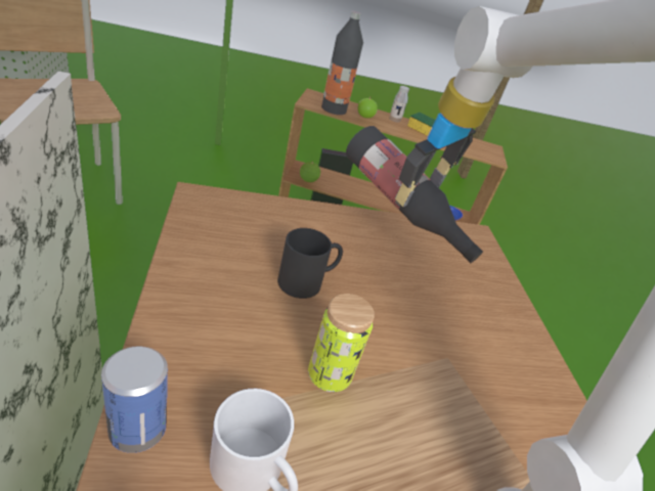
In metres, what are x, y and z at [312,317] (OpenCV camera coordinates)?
(-0.024, 0.122, 0.816)

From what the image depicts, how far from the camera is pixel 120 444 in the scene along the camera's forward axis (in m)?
0.569

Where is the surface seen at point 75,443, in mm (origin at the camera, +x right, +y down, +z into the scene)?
(-636, 500, 1245)

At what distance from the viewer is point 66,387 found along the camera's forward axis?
111.5 centimetres

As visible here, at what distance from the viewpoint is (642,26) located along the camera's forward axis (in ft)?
1.297

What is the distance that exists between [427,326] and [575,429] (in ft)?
1.298

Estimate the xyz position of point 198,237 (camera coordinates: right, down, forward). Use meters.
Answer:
(-0.243, -0.015, 0.919)

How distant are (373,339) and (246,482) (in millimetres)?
329

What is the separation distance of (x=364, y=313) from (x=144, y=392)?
0.921 feet

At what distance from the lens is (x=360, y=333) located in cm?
63.4

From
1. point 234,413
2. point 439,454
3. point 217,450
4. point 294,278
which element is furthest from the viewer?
point 294,278

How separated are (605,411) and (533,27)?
1.316 ft

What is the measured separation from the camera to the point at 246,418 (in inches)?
24.29

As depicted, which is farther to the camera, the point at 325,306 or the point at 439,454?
the point at 325,306

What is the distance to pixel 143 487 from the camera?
55.5 cm

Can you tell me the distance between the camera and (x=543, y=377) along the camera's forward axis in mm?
815

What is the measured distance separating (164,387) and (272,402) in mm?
128

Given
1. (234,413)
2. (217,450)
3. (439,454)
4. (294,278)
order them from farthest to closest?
1. (294,278)
2. (439,454)
3. (234,413)
4. (217,450)

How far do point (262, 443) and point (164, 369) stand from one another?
0.170 m

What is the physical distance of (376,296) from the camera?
0.893m

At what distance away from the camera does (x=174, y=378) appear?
672mm

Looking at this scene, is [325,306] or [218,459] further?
[325,306]
